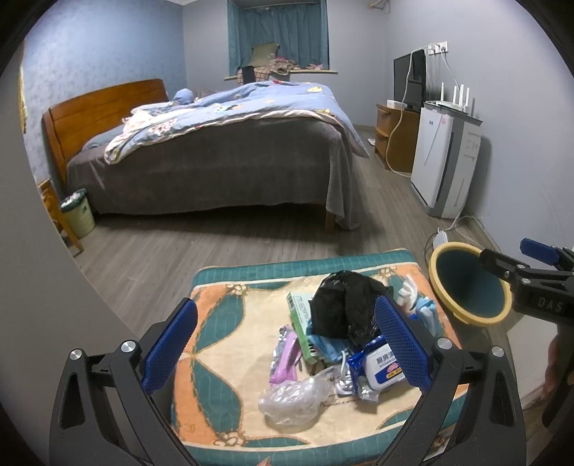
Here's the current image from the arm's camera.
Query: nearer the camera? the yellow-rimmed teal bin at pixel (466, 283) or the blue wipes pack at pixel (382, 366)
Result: blue wipes pack
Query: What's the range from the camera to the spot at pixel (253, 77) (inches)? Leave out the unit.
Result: 101.3
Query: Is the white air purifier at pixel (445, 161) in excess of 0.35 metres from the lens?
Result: yes
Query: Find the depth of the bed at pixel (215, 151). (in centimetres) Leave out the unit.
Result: 83.7
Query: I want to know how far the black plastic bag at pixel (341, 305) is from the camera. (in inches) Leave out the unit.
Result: 12.1
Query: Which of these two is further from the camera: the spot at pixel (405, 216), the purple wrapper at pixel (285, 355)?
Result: spot at pixel (405, 216)
